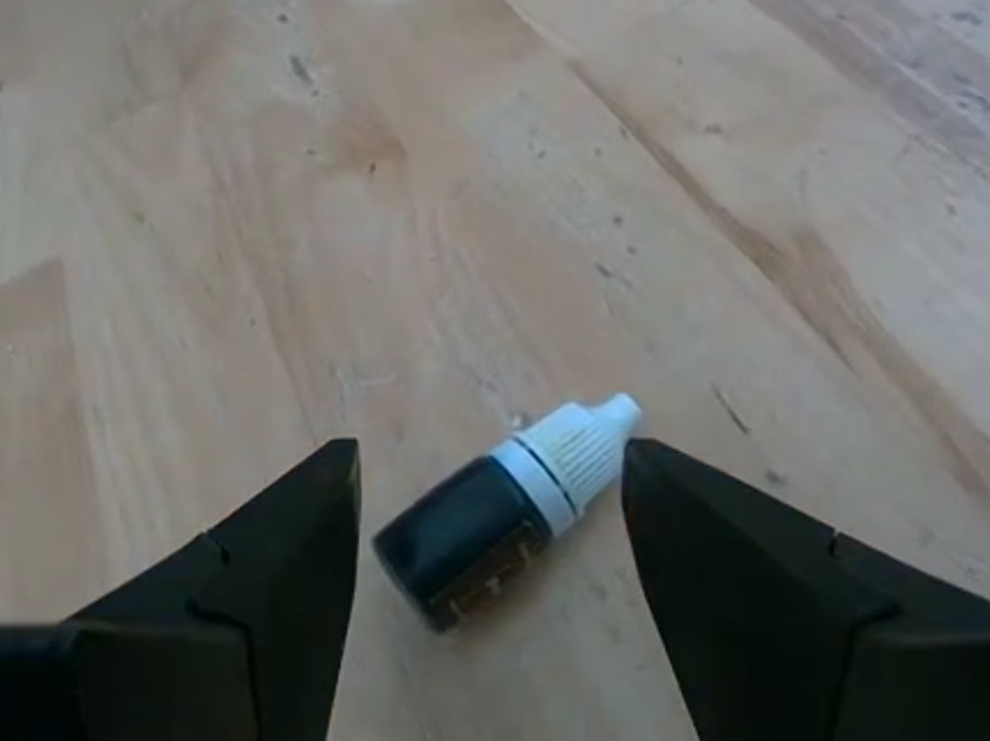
What's the camera depth reading for the small bottle, in mm? Format: JSON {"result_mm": 114}
What gripper opening do I need for the small bottle, in mm? Format: JSON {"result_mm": 16}
Whats the length of the small bottle
Give it in mm. Format: JSON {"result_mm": 49}
